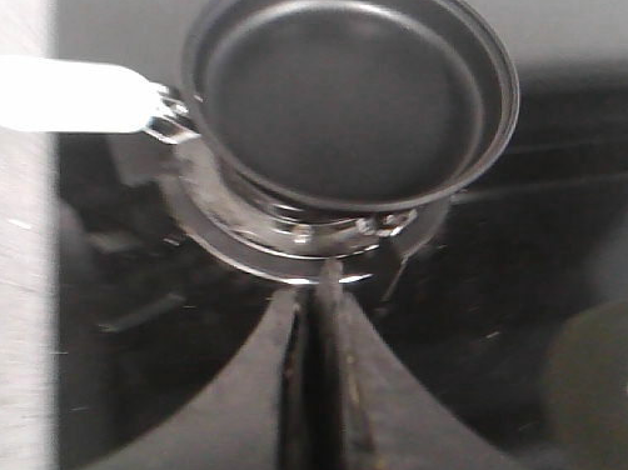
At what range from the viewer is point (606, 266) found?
0.355 metres

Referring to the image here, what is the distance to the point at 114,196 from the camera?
14.01 inches

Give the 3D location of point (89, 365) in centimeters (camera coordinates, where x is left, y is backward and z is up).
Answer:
(10.8, -30.4, -6.3)

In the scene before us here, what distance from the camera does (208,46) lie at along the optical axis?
1.041 ft

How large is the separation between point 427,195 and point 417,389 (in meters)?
0.191

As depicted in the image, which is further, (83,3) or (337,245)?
(83,3)

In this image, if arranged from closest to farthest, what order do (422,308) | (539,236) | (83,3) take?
(422,308), (539,236), (83,3)

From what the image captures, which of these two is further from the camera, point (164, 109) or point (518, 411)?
point (518, 411)

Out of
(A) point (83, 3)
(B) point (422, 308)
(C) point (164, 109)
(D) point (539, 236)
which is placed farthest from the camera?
(A) point (83, 3)

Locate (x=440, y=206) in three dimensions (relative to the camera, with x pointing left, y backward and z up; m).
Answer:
(-0.075, -0.361, 0.017)

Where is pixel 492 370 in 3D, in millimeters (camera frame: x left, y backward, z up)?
(-91, -319, -69)

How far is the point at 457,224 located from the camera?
14.32 inches

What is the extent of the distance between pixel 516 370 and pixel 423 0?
21.0cm

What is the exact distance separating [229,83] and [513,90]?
5.79 inches

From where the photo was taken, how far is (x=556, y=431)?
30.5cm

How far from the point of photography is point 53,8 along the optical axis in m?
0.439

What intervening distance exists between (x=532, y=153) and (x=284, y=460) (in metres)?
0.367

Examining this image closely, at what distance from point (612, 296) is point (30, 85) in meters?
0.312

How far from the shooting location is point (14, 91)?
9.38 inches

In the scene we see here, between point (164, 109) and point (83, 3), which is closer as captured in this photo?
point (164, 109)

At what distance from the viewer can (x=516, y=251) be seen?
35.7cm

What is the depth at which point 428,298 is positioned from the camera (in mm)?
338

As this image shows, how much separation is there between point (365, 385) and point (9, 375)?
0.277m
